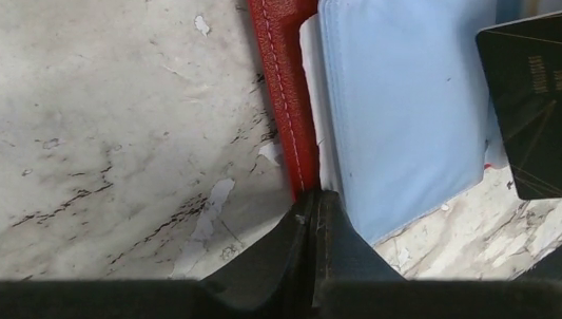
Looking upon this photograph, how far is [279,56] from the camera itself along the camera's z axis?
0.389ft

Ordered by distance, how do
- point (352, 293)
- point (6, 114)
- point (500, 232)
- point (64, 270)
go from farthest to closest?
point (500, 232) → point (64, 270) → point (6, 114) → point (352, 293)

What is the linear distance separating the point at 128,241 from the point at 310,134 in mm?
59

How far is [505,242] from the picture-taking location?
0.777 feet

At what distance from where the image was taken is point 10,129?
0.105 m

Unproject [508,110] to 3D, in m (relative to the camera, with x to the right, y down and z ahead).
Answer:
(0.077, -0.017, 0.146)

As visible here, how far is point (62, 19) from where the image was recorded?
98mm

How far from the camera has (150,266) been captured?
14.1cm

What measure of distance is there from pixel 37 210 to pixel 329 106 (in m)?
0.076

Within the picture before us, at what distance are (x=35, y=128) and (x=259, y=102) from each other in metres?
0.053

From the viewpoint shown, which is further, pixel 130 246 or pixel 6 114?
pixel 130 246

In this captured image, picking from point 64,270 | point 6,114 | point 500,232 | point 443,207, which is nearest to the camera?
point 6,114

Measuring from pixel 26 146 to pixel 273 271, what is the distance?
6.4 centimetres

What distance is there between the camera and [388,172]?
145 millimetres

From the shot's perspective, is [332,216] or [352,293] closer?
[352,293]

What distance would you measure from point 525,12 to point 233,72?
0.093m

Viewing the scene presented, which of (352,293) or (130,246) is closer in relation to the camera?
(352,293)

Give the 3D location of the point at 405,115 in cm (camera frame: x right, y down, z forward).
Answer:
(3.8, -1.3, 13.7)

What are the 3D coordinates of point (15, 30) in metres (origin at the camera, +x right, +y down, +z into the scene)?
(-0.052, -0.025, 0.095)

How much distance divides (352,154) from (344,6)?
4.4 cm

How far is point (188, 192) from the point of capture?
0.133 meters

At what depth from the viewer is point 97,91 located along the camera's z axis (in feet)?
0.355

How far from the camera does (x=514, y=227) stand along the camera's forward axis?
23.2 centimetres
